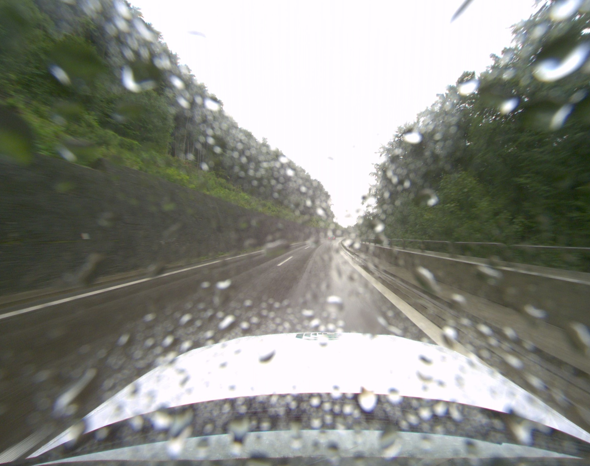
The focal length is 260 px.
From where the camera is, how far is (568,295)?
10.6ft

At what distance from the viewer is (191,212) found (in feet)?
61.7

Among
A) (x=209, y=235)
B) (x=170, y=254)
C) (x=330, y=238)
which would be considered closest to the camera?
(x=170, y=254)

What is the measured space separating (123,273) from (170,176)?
906 centimetres

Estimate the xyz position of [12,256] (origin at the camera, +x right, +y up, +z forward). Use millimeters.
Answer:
(-7323, -604, 7423)

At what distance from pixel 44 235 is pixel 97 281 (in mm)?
1916

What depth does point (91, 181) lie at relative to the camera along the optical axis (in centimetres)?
1104

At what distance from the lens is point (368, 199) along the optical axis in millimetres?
41907

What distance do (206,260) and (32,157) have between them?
890 centimetres

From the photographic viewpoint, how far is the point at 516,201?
22.2 meters

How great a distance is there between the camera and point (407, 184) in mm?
43718

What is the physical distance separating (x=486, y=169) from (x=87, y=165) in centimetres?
3578

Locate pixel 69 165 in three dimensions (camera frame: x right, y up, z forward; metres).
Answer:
(-8.25, 2.44, 10.34)

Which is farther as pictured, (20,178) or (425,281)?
(20,178)

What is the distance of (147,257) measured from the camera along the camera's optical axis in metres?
12.5

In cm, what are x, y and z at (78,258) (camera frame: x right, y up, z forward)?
(-707, -83, 920)

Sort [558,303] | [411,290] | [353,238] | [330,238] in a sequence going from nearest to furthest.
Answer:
[558,303]
[411,290]
[353,238]
[330,238]

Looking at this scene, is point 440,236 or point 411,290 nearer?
point 411,290

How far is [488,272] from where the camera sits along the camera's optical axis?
4885 millimetres

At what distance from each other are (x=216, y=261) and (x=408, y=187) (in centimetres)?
3682

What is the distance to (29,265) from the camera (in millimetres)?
7706

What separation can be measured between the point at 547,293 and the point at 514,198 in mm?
22959

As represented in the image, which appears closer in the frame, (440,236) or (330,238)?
(440,236)
